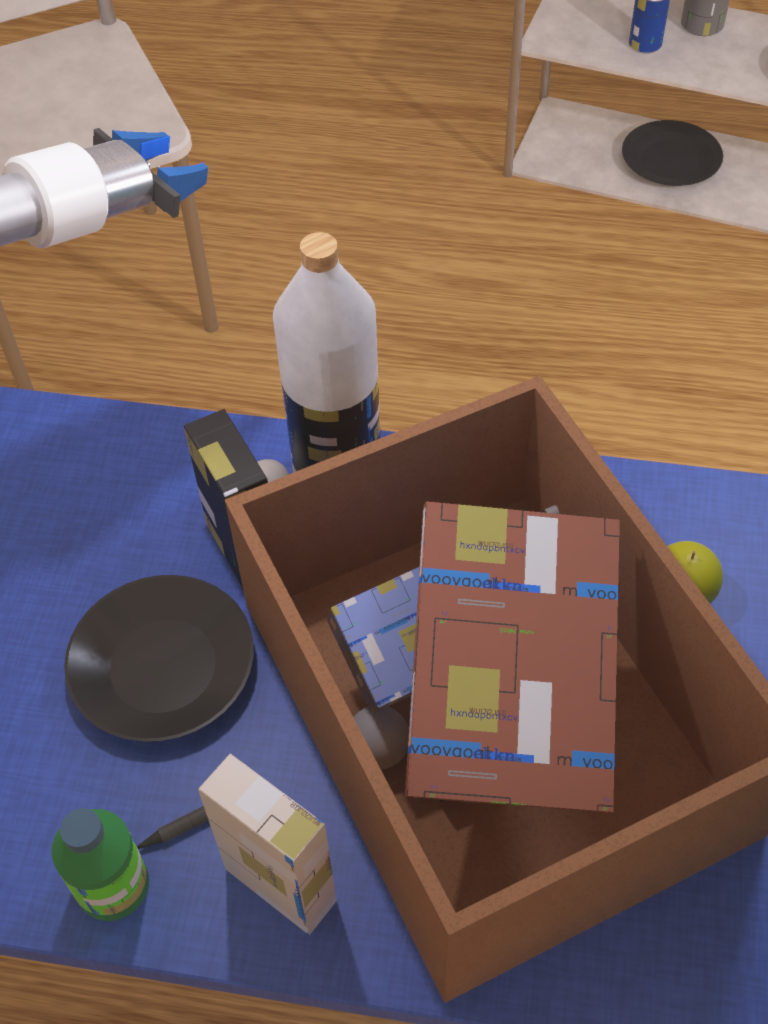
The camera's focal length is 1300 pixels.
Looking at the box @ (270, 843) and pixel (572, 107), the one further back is pixel (572, 107).
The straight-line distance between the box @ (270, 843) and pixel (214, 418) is 40 centimetres.
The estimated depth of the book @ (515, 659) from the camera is 100 centimetres.
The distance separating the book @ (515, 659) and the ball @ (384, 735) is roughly 14 centimetres.
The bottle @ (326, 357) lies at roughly 109 centimetres from the camera.
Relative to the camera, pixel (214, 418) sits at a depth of 114 centimetres.
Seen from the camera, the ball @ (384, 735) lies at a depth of 107 centimetres.
